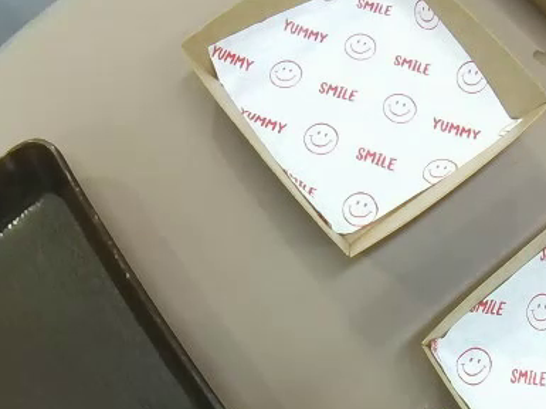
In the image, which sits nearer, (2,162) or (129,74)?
(2,162)

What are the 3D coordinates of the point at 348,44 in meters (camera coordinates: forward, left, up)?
(0.280, -0.041, 0.091)

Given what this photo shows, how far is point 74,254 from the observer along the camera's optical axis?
0.862ft

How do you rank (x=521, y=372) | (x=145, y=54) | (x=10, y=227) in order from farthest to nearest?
(x=145, y=54)
(x=10, y=227)
(x=521, y=372)

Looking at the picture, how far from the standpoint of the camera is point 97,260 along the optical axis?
26.0 centimetres

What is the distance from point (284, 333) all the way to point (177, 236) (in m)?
0.073

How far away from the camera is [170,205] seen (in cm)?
26.6

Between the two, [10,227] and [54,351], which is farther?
[10,227]

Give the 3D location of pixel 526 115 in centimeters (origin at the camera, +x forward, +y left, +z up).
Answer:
(24.3, -13.1, 4.9)

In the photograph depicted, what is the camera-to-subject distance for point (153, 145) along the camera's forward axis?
277mm

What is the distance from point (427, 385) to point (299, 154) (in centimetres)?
13.2

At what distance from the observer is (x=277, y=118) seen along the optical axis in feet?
0.890

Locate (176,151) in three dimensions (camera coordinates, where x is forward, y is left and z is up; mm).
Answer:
(274, 52, 29)

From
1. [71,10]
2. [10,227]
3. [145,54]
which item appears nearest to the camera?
[10,227]

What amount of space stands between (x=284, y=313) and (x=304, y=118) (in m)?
0.102

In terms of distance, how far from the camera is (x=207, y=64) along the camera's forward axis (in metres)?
0.275

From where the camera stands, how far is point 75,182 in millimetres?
245

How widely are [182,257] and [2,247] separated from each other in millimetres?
114

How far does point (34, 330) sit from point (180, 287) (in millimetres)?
88

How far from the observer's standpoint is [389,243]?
0.246m

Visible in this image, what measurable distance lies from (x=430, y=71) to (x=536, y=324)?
5.73 inches

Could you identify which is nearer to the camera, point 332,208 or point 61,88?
point 332,208

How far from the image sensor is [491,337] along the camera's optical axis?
225mm
